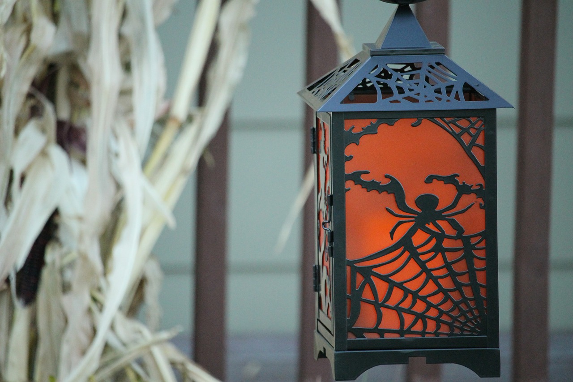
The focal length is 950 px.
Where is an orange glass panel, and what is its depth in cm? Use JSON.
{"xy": [415, 228], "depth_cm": 68.2}
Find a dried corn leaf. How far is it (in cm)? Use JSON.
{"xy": [119, 251], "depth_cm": 87.7}
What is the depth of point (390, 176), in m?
0.674
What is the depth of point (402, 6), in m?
0.699
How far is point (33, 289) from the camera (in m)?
0.939
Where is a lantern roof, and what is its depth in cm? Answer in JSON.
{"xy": [400, 75], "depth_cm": 67.9}
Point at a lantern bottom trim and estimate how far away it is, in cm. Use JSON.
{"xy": [402, 357], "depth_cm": 68.6}
